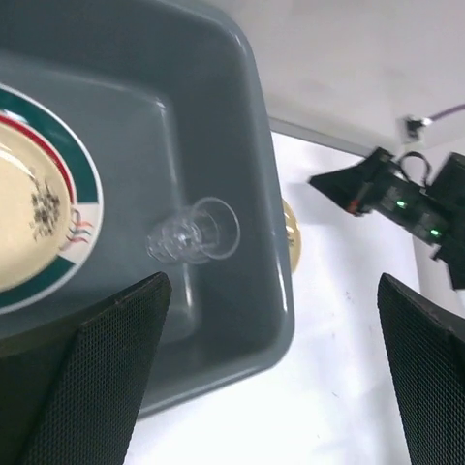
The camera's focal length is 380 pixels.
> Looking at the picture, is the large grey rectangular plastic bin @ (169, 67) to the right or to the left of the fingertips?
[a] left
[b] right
[a]
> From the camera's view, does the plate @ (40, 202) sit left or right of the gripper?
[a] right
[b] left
[b]
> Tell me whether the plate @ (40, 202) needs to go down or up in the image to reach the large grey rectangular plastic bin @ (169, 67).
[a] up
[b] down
[a]
